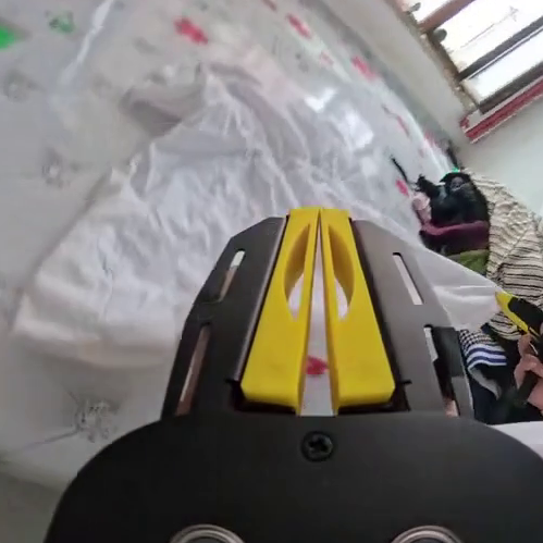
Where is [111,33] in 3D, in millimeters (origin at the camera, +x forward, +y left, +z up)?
(399, 307, 393)

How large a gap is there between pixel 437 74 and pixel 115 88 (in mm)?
2424

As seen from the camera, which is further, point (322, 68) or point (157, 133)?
point (322, 68)

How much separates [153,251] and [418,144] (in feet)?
5.778

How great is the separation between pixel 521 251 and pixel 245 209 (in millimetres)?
918

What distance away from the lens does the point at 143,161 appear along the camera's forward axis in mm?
386

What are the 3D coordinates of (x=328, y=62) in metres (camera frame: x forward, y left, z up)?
(1.085, -0.219, 0.883)

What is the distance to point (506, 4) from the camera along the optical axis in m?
1.293

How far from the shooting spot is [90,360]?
27.0 cm

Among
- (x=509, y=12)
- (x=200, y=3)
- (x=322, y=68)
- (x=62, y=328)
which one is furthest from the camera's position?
(x=509, y=12)

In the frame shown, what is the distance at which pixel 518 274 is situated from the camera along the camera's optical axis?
2.575ft

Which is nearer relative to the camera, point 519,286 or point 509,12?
point 519,286

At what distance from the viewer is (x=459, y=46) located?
1.761m

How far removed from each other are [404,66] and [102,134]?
2.315 m

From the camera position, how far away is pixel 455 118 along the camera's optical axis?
2143 millimetres

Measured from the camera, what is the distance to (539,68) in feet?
4.142

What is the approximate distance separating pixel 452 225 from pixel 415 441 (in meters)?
1.090

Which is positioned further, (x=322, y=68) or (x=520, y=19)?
(x=520, y=19)

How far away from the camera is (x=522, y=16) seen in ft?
4.358

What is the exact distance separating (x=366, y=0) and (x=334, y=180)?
1.698 m

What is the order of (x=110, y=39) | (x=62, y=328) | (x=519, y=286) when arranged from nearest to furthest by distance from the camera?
(x=62, y=328) → (x=110, y=39) → (x=519, y=286)

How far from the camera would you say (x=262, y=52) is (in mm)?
733

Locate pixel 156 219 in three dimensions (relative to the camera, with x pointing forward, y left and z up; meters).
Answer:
(0.377, 0.148, 0.061)
